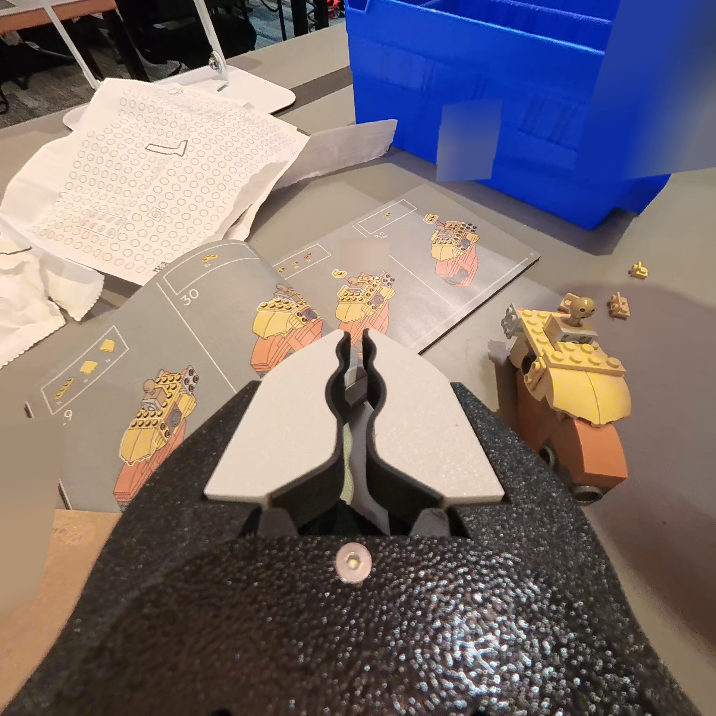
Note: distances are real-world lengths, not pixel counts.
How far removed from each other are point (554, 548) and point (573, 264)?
252mm

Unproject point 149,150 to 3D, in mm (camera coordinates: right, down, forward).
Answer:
(-166, -165, 239)

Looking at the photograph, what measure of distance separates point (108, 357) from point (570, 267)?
324 millimetres

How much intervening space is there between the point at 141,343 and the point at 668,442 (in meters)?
0.30

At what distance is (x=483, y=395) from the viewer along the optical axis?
181 mm

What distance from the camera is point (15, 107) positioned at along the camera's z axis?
2.02 meters

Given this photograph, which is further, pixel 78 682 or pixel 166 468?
pixel 166 468

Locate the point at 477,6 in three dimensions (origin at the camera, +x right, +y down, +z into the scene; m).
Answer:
(0.139, -0.407, 0.348)

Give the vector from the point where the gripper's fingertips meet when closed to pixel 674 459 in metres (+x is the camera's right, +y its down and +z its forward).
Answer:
(0.173, 0.066, 0.021)

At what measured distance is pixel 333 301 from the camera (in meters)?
0.21

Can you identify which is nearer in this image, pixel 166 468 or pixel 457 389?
pixel 166 468

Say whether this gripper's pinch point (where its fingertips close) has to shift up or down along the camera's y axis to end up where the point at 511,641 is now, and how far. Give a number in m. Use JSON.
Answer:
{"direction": "down", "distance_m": 0.050}

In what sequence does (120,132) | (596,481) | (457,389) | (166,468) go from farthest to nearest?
1. (120,132)
2. (596,481)
3. (457,389)
4. (166,468)

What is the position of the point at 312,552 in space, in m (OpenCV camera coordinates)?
(-0.008, 0.033, 0.050)

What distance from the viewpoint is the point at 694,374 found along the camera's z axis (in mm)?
190

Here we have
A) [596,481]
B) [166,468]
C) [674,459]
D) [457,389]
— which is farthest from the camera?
[674,459]

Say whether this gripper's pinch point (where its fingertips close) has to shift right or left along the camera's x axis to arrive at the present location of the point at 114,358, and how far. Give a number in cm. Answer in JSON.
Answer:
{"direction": "left", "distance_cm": 13.7}

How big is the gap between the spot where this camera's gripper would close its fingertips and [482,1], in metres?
0.47

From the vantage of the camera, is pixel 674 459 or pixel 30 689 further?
pixel 674 459

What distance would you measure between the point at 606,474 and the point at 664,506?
0.246 ft

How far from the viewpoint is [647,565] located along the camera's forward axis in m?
0.14

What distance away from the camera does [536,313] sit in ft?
0.56

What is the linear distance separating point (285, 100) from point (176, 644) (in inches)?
18.95

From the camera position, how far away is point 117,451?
0.502 feet

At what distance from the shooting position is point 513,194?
276 mm

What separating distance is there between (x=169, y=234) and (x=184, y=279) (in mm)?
75

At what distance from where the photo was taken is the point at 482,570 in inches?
1.91
